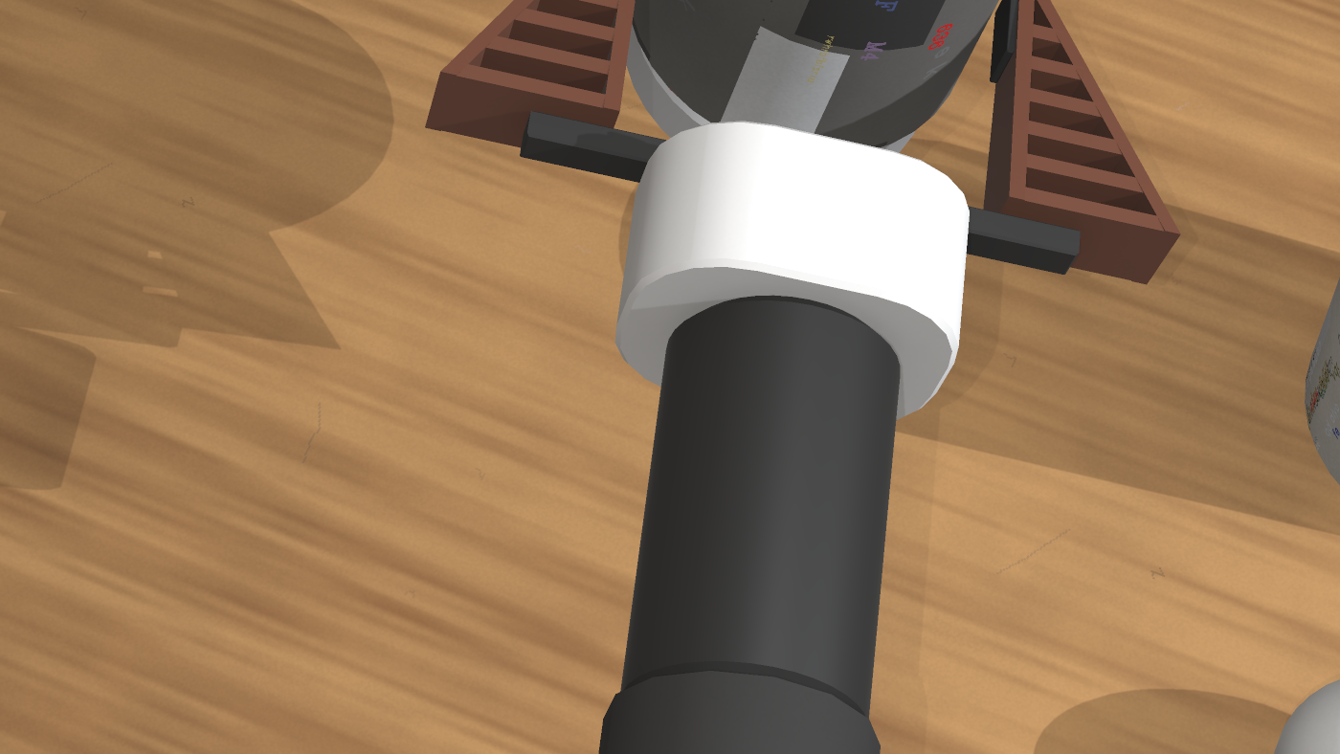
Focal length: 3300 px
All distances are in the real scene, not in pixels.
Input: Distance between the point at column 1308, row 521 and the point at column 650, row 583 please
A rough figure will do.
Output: ~0.22m
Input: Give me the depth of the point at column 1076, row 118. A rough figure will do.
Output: Estimated at 0.65m.
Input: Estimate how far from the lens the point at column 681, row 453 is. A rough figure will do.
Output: The point at column 681, row 453 sits about 0.59m away.
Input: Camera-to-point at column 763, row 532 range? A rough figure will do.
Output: Estimated at 0.57m.
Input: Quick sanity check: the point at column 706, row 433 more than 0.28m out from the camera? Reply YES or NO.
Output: YES.
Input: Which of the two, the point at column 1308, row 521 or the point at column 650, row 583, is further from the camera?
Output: The point at column 1308, row 521 is deeper.
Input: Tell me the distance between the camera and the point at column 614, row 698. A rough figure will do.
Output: About 0.57m.
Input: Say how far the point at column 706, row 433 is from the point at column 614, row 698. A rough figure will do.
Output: They're about 0.05m apart.
